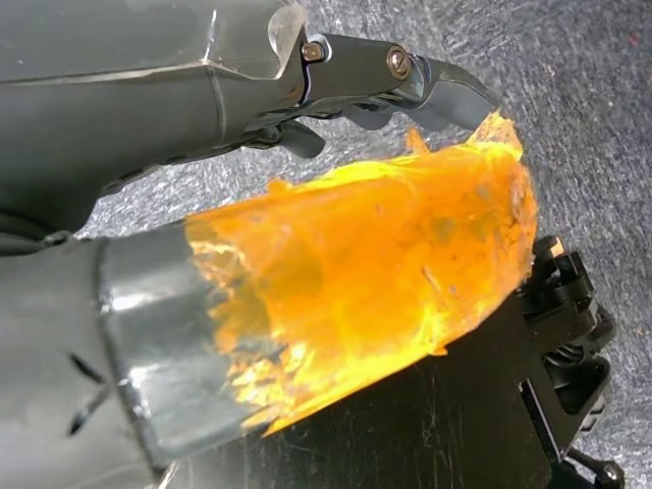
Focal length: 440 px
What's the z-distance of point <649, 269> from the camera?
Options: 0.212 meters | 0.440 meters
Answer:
0.440 meters
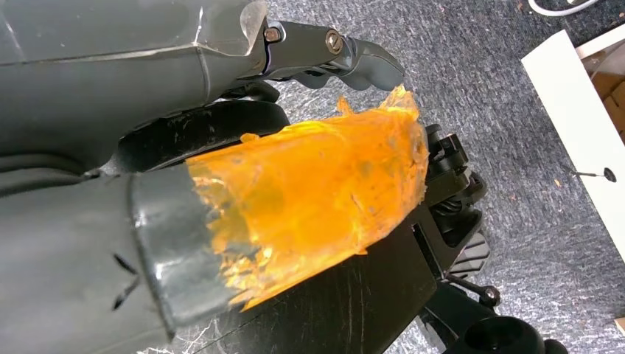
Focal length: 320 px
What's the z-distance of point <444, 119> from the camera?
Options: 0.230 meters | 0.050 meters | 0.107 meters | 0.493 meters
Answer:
0.493 meters
